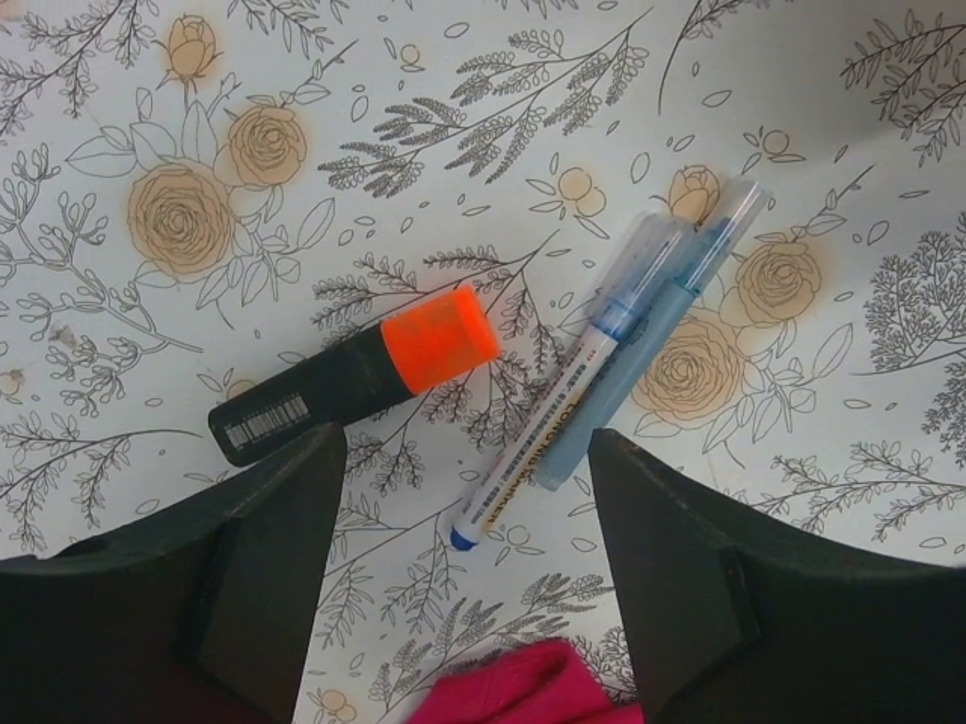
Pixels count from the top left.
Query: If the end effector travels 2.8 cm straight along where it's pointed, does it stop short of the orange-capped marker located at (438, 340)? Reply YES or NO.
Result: YES
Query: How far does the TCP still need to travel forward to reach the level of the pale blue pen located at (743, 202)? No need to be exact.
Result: 7 cm
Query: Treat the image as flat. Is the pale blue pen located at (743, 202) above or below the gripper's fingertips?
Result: above
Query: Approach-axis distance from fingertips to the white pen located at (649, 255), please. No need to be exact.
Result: 7 cm
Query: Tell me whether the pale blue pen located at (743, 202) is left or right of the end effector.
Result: right
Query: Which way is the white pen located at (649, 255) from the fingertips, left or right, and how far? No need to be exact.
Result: right by 6 cm
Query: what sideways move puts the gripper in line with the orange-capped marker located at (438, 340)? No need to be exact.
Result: left by 1 cm
